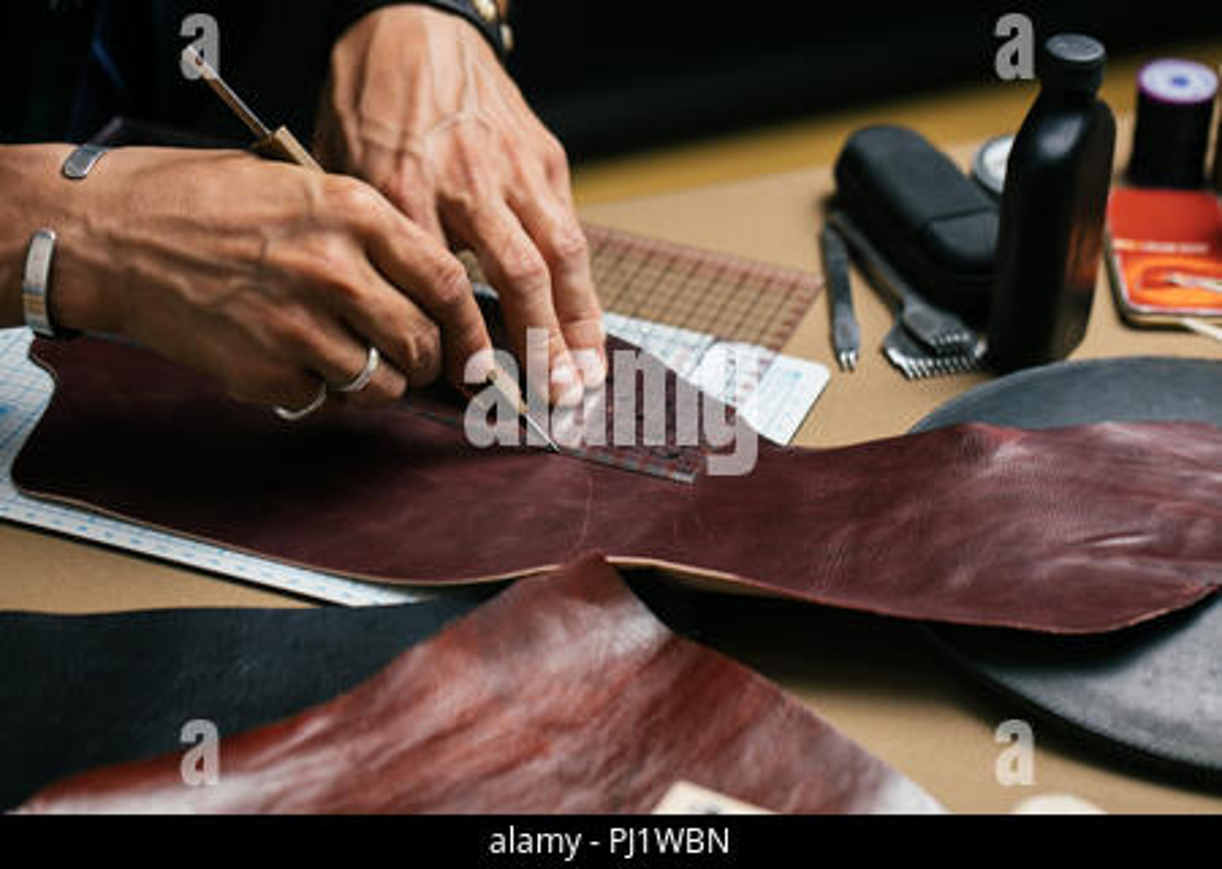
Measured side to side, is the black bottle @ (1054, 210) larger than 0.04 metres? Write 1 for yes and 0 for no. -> 1
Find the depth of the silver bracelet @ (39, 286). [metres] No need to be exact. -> Somewhere near 1.06 metres.
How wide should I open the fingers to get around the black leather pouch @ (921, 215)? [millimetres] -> roughly 61 millimetres
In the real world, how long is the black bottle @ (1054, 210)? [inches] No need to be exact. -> About 7 inches, I think.
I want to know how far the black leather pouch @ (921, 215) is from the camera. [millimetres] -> 1213 millimetres or so.
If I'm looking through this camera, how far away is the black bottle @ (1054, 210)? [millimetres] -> Its depth is about 1112 millimetres.
